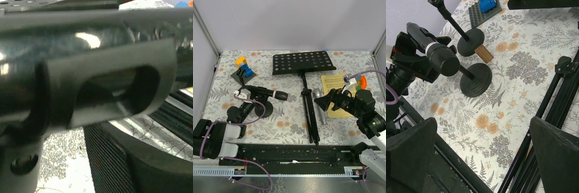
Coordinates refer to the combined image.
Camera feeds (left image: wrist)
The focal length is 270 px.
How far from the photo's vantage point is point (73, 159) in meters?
0.328

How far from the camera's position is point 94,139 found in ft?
0.408

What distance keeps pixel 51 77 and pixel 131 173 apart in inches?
1.46

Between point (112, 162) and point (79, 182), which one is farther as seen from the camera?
point (79, 182)

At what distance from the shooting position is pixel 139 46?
0.082m

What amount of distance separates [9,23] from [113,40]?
0.030m

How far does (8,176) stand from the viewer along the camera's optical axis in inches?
4.05

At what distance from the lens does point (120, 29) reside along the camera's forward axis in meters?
0.081

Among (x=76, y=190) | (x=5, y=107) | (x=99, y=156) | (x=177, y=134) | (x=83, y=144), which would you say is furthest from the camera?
(x=177, y=134)

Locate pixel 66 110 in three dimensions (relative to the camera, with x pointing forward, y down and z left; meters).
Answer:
(0.073, 0.004, 0.008)

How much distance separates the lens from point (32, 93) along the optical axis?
0.068 meters

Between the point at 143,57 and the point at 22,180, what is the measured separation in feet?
0.217

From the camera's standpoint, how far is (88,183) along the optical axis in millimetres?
311

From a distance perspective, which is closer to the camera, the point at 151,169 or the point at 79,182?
the point at 151,169

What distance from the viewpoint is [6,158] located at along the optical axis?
0.315 ft

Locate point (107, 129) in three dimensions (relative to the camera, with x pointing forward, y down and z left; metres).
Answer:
(0.114, 0.013, -0.004)
